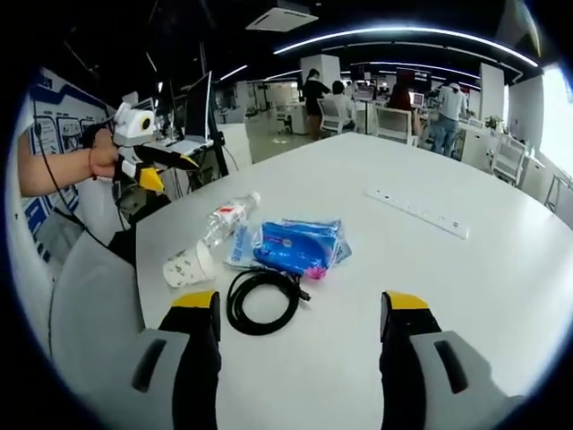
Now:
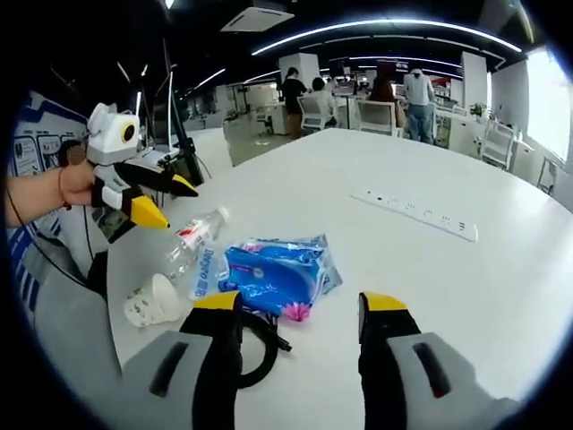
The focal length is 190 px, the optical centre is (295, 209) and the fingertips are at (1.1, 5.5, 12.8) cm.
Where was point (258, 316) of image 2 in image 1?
[284, 276]
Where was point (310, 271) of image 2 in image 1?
[328, 242]
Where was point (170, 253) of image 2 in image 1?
[210, 226]
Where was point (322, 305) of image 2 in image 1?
[335, 271]
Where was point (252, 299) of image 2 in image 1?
[281, 263]
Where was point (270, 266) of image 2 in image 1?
[298, 238]
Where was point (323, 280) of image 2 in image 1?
[337, 251]
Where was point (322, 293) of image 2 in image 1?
[335, 261]
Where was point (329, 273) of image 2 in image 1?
[342, 247]
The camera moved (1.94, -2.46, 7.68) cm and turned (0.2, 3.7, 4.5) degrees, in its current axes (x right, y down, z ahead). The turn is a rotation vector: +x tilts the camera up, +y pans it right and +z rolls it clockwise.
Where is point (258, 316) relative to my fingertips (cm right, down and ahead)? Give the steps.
Match in image 1: (284, 276)
Lens distortion: too large to triangulate
Estimated depth: about 20.0 cm
Right of the camera: about -4.5 cm
Down from the camera: about 13.0 cm
Offset = (right, down, depth) - fingertips = (-4.5, 13.0, 20.0) - (1.1, 5.5, 12.8) = (-5.6, 7.5, 7.2) cm
If I closed now, would that point be between the fingertips? no
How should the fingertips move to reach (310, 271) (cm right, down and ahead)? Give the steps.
Match in image 1: (328, 242)
Lens distortion: too large to triangulate
Estimated depth: about 20.8 cm
Right of the camera: about 1.7 cm
Down from the camera: about 7.1 cm
Offset = (right, down, depth) - fingertips = (1.7, 7.1, 20.8) - (1.1, 5.5, 12.8) = (0.6, 1.6, 8.0) cm
If I closed now, would that point be between the fingertips? no
